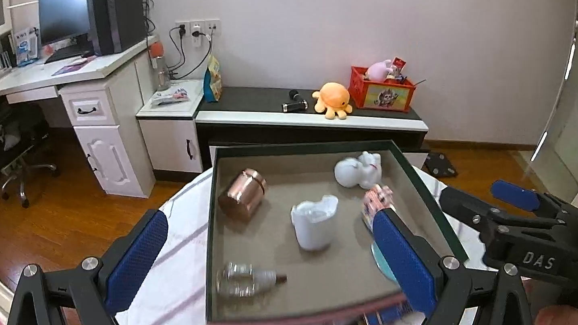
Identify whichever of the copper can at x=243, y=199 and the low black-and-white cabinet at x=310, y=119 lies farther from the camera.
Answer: low black-and-white cabinet
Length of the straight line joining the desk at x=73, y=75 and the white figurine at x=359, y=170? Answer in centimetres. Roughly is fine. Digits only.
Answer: 108
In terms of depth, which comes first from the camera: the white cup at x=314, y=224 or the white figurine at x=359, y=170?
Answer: white cup
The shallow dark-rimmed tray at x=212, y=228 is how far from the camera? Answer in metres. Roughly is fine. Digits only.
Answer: 0.24
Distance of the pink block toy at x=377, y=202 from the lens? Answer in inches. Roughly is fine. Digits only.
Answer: 11
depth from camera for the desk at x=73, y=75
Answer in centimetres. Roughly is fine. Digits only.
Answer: 77
